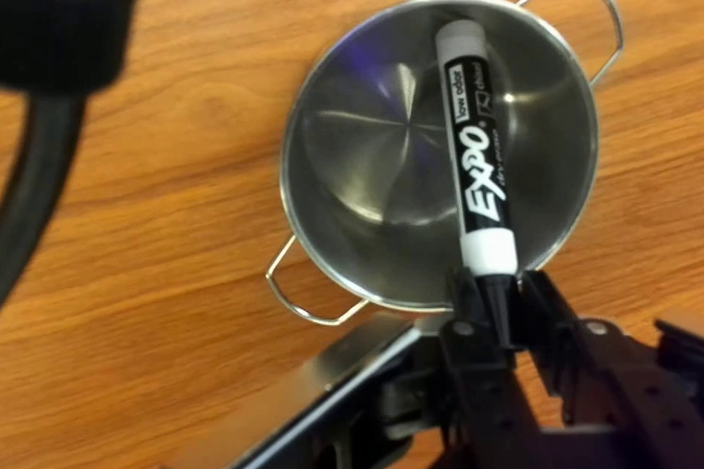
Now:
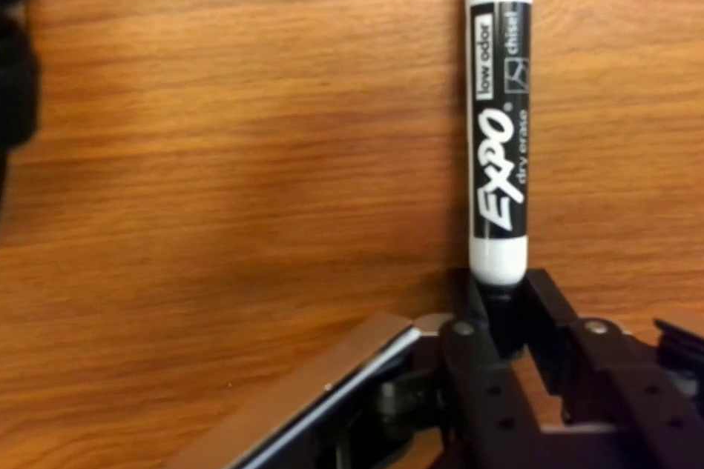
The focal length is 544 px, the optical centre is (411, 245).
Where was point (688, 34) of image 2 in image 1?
out of view
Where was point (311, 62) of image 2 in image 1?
[671, 112]
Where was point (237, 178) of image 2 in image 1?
[618, 194]
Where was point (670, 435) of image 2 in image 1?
on the gripper
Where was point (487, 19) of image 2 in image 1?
moved
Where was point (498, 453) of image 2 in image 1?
on the gripper
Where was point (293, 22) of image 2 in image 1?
[662, 89]
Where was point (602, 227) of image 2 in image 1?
out of view
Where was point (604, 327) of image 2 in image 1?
on the gripper
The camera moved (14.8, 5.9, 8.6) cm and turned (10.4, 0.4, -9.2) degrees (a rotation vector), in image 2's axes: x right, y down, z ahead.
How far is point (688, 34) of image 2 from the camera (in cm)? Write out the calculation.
Match in image 1: out of view, so can't triangulate
Depth by eye ≈ 17.0 cm
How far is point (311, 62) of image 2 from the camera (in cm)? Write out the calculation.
Match in image 1: (671, 112)
Lens distortion: small
With the camera's turn undone = (671, 112) rotated by (-10.4, -0.4, 9.2) degrees = (671, 255)
Disparity in x = 671 - 311 = 360 px
Pixels from centre = 671 - 411 = 260 px
Depth = (focal length · move right - pixels from centre · move ahead) / disparity = (544 · 14.8 - 260 · 8.6) / 360 = (8051.2 - 2236) / 360 = 5815.2 / 360 = 16.2 cm
